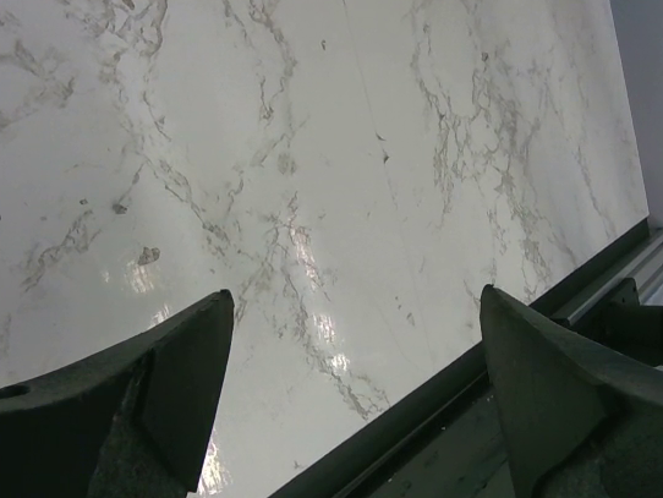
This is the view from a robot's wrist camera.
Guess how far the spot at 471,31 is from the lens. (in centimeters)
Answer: 40.5 centimeters
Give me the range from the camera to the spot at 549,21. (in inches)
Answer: 19.8 inches
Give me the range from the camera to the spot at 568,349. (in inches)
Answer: 3.6 inches
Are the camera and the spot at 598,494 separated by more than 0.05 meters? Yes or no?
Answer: Yes
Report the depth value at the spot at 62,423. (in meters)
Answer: 0.068 meters
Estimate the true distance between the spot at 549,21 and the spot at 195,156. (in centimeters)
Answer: 45.1 centimeters
